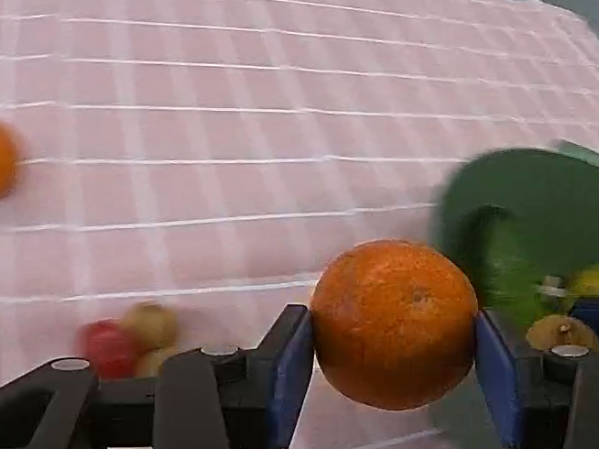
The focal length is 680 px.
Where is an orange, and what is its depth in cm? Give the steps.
Pixel: (395, 307)
Opposite edges: (384, 408), (401, 240)
Size in pixels = √((401 - 384)² + (408 - 240)²) = 169 px
Actual size ≈ 3.8 cm
Depth = focal length · actual size / size in pixels = 680 · 3.8 / 169 = 15.3 cm
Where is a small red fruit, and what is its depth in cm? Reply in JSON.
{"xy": [104, 344], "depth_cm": 25.4}
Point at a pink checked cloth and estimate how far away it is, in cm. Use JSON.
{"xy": [222, 125], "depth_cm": 41.0}
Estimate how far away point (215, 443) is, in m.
0.078
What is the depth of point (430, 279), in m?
0.148
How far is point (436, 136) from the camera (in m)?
0.487
